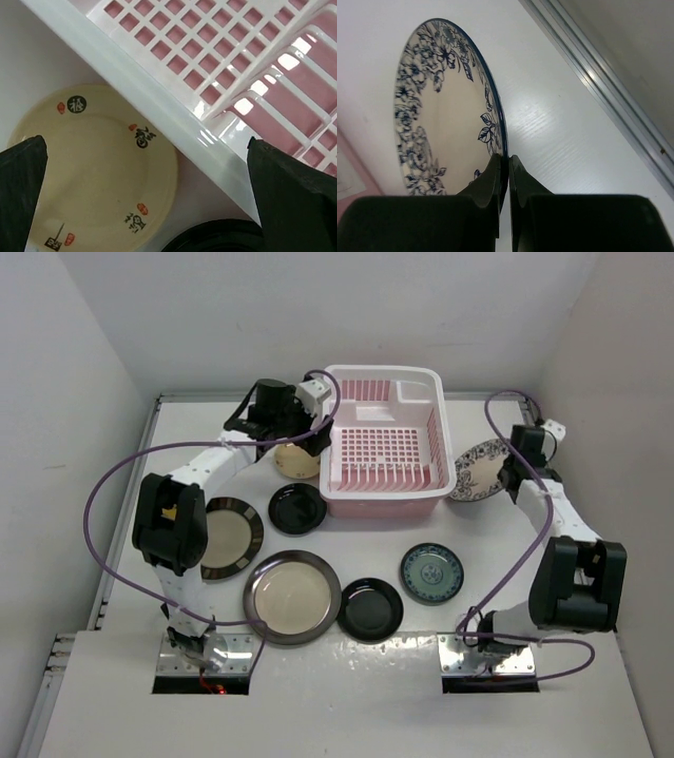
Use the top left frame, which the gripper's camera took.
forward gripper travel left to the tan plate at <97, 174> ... 6.7 centimetres
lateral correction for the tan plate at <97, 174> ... left
